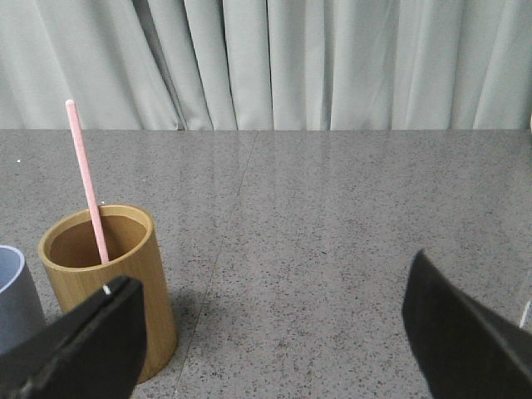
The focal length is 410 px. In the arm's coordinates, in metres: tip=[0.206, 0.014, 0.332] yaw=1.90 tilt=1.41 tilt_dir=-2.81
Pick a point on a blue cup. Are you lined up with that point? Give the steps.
Blue cup: pixel (21, 309)
Going straight down, the gripper lands: below the picture
Gap right in the picture ~ -0.204 m
Gap up in the picture ~ 0.147 m
Picture right, in the arm's axes = (cos(yaw), sin(yaw)) = (cos(1.90), sin(1.90)) = (-0.323, 0.946)
Picture up, in the arm's axes = (-sin(yaw), cos(yaw)) = (-0.946, -0.323)
Move = gap right * picture right + gap up * picture up = -0.204 * (-0.323, 0.946) + 0.147 * (-0.946, -0.323) = (-0.073, -0.240) m
New position = tip + move = (0.206, 0.014) + (-0.073, -0.240) = (0.133, -0.226) m
Distance to move = sqrt((-0.073)**2 + (-0.240)**2) = 0.251 m
Lined up (within 0.02 m)? 0.251 >= 0.02, so no
